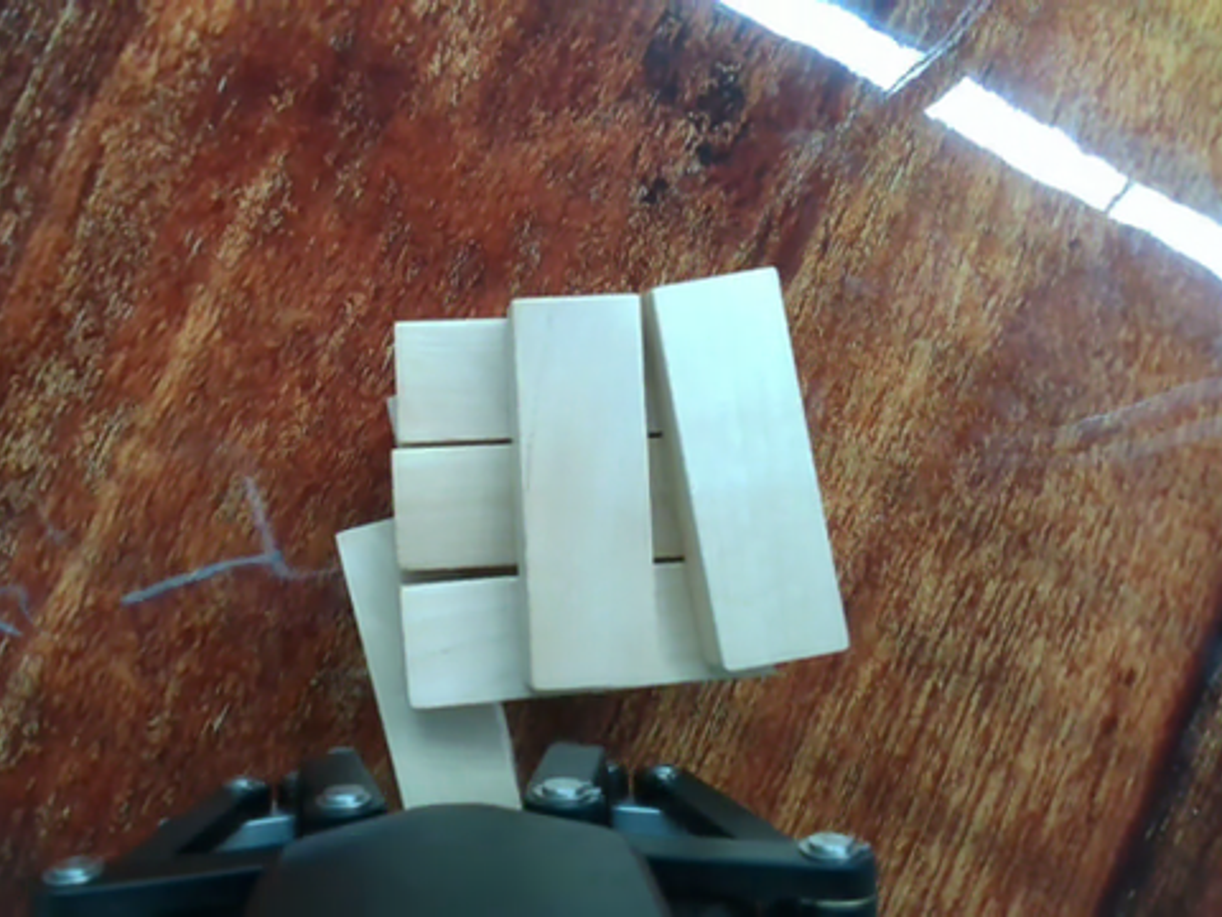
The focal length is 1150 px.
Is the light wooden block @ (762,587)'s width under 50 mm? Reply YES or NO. YES
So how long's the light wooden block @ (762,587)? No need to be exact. Somewhere around 74 mm.
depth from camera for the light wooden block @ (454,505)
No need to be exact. I'd estimate 233 mm.
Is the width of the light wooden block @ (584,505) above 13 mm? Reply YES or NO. YES
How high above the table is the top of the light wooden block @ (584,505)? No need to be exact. It reaches 103 mm.
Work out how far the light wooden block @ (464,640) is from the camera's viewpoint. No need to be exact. Depth: 232 mm.
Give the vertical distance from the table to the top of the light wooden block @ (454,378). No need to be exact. It reaches 88 mm.
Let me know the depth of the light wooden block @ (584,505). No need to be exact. It's roughly 221 mm from the lens.
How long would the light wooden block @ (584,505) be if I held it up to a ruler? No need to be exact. About 74 mm, I think.
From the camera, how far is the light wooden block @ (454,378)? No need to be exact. 234 mm, roughly.
